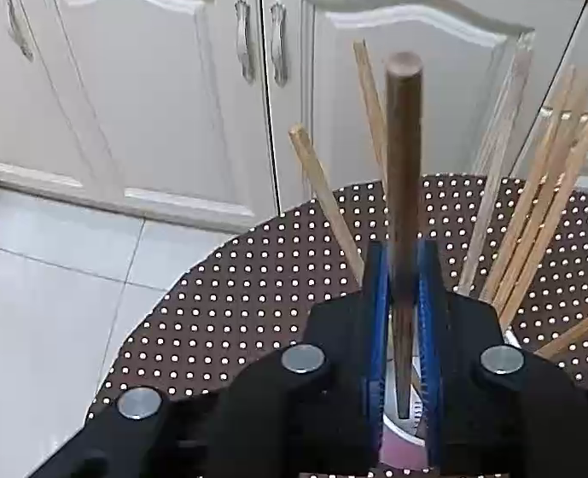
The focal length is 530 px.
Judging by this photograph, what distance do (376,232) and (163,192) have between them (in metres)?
0.734

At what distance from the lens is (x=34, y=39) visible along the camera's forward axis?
720mm

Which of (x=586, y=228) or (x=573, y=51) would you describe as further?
(x=573, y=51)

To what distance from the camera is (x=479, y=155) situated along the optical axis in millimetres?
774

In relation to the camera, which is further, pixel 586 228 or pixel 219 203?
pixel 219 203

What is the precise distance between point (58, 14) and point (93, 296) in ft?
2.068

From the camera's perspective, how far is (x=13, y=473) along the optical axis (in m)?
0.913

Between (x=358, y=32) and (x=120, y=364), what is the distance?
47.5 centimetres

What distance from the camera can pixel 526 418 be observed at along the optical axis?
62mm

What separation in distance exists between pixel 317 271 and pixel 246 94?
1.445 ft

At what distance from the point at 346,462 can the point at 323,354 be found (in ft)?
0.061

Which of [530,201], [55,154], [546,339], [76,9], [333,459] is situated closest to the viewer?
[333,459]

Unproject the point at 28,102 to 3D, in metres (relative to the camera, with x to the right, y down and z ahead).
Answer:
(-0.502, -0.221, 0.867)

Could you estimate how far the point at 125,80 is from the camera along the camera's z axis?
0.768 m

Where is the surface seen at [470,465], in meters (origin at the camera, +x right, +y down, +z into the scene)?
(0.023, 0.033, 0.067)

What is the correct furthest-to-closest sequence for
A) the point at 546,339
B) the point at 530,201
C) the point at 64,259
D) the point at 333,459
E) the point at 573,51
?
1. the point at 64,259
2. the point at 573,51
3. the point at 546,339
4. the point at 530,201
5. the point at 333,459

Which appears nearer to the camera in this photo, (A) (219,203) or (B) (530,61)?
(B) (530,61)

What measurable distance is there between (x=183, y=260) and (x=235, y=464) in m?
1.111

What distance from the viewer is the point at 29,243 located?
1169 mm

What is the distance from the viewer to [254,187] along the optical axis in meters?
0.961

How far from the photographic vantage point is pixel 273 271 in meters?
0.382

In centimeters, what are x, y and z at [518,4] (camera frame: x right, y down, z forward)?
(25.5, -26.7, 52.2)

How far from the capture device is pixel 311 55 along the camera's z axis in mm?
659
